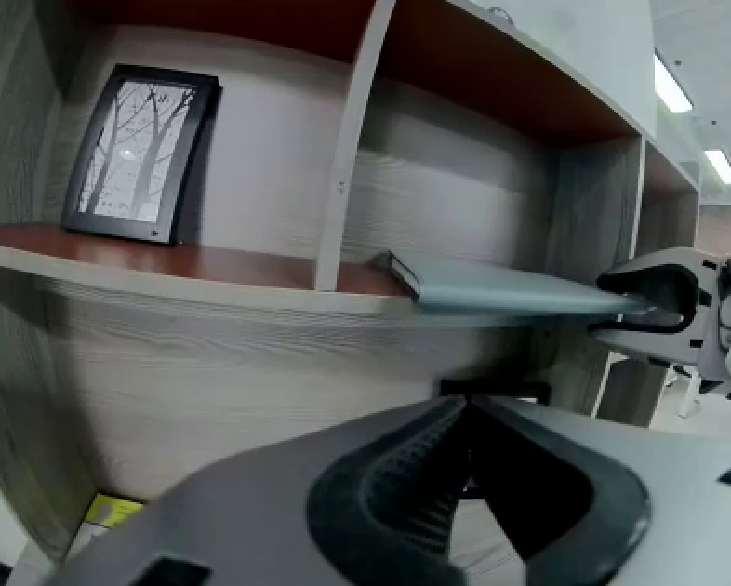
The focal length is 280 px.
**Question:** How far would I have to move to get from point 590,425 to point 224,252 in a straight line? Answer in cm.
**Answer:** 27.5

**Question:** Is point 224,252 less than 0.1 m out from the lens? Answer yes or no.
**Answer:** No.

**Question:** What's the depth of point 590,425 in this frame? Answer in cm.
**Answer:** 6.4

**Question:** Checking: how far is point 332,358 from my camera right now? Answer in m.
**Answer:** 0.313

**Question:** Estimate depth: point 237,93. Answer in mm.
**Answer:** 237

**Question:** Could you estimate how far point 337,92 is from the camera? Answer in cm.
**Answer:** 25.0

